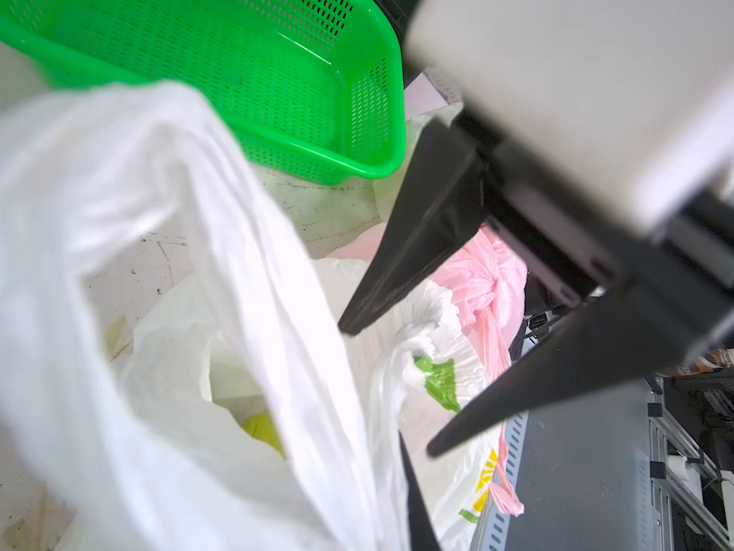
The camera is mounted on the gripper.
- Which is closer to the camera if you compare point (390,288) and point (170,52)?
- point (390,288)
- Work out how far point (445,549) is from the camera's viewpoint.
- approx. 15.5 centimetres
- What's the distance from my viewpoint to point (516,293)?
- approx. 27.7 centimetres
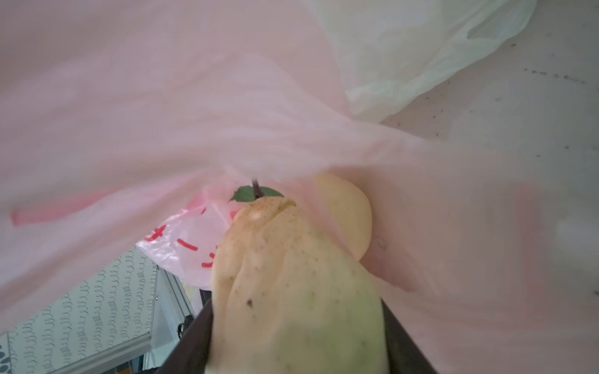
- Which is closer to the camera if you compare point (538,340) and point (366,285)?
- point (366,285)
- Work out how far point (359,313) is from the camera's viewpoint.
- approx. 7.4 centimetres
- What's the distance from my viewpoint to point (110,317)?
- approx. 61.1 centimetres
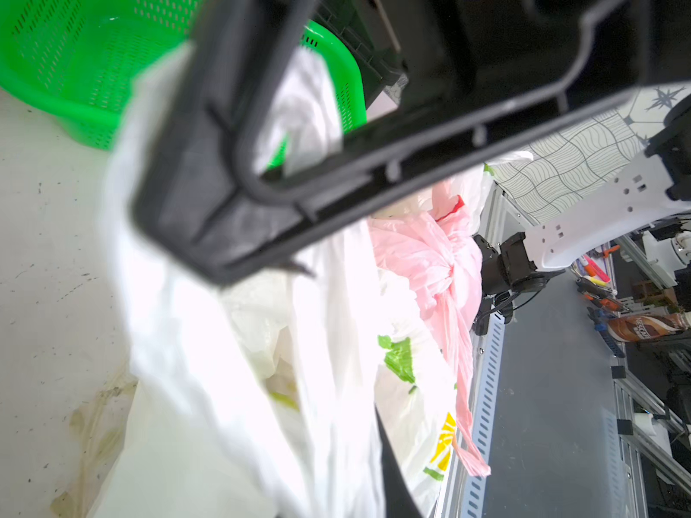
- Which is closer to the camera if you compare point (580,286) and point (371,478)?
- point (371,478)
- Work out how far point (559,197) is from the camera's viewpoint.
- approx. 71.4 centimetres
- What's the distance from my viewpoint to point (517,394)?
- approx. 53.6 centimetres
